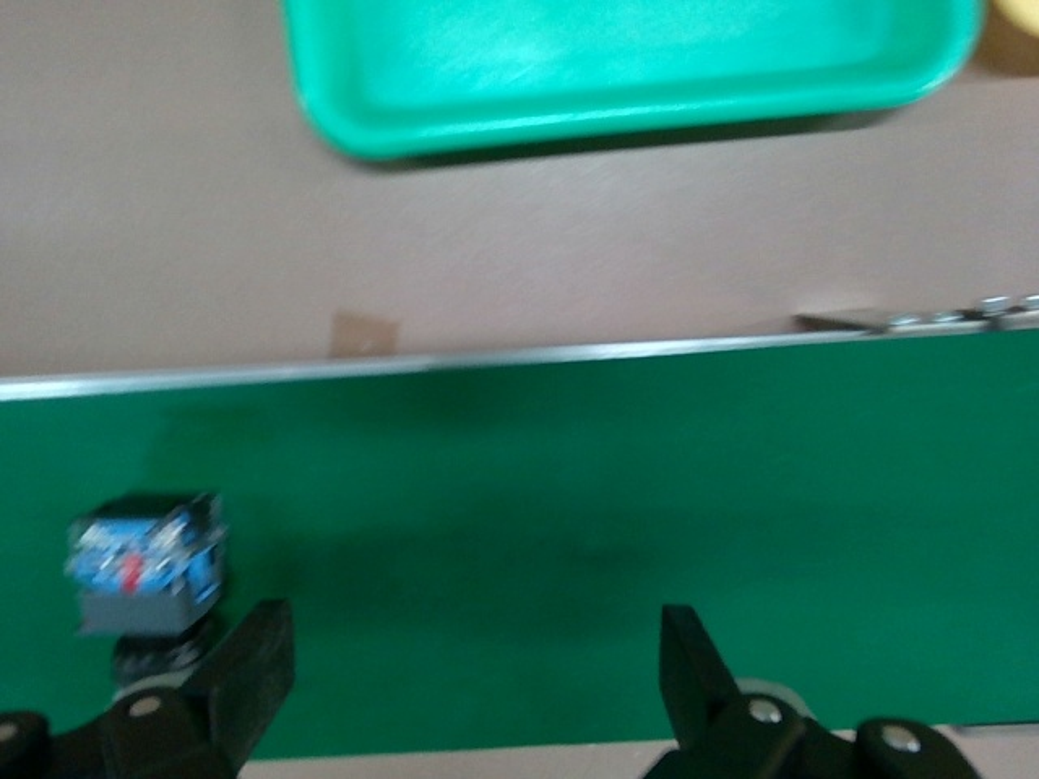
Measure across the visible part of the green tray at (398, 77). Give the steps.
Real size ≈ 24.4 cm
Edges: (296, 78), (947, 78)
Apparent size = 947 − 296 = 651 px
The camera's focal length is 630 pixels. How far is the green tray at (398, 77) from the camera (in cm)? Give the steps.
Depth = focal length × real size ÷ apparent size = 630 × 24.4 ÷ 651 = 23.6 cm
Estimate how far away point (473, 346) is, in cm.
27.8
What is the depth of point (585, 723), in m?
0.232
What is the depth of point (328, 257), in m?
0.271
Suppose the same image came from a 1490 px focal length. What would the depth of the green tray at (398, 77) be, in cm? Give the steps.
Depth = focal length × real size ÷ apparent size = 1490 × 24.4 ÷ 651 = 55.8 cm
